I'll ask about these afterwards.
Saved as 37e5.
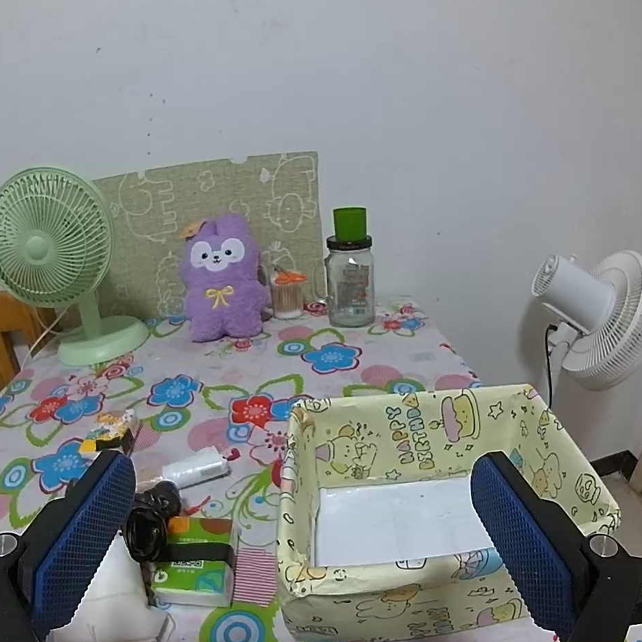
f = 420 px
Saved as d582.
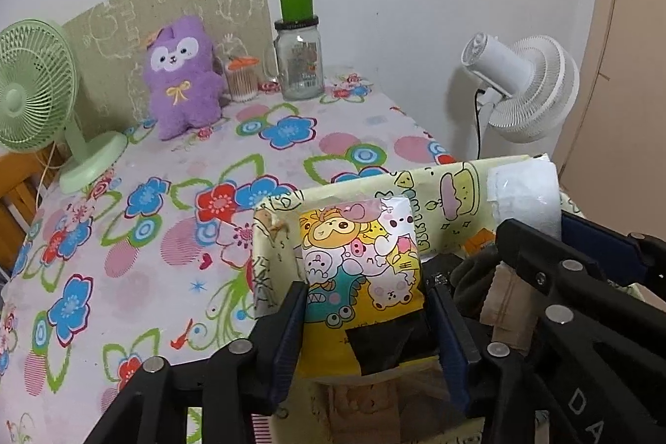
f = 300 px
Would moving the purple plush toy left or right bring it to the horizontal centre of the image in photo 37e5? right
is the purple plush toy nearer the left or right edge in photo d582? left
